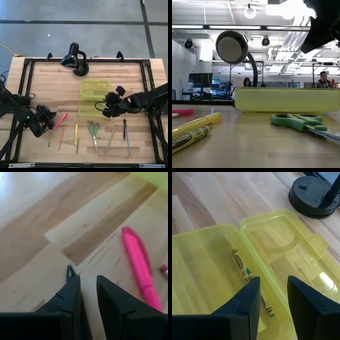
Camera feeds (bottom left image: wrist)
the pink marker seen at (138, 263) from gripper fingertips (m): 0.055
